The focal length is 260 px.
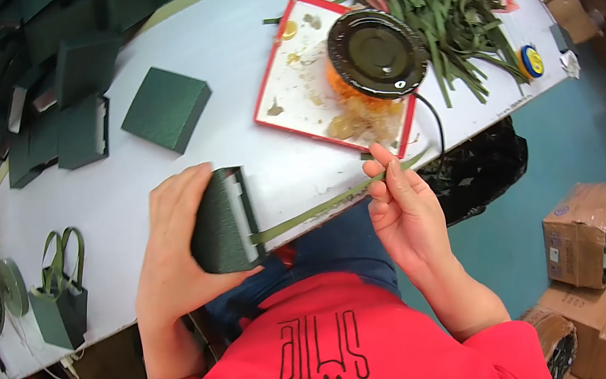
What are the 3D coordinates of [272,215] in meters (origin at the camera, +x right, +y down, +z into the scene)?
(-0.037, 0.032, 0.321)

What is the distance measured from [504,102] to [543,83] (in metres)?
0.187

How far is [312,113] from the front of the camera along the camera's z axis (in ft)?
1.051

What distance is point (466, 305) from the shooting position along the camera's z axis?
0.803 feet

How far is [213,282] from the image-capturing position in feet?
0.744

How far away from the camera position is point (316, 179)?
1.063ft

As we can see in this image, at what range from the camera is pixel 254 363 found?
208 millimetres

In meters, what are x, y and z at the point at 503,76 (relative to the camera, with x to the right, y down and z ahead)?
(0.373, -0.224, 0.355)

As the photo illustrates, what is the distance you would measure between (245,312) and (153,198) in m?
0.278

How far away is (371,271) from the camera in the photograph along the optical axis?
40.6 cm

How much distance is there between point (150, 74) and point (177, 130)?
0.307 feet

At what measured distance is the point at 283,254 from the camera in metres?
0.582

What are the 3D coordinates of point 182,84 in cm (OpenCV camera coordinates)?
(-14.7, -12.8, 27.6)

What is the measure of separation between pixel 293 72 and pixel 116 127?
0.261m

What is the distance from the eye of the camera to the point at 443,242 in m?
0.236

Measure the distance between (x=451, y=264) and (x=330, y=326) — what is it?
14.4 cm

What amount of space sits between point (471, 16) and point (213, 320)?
0.761m

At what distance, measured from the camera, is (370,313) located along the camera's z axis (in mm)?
253
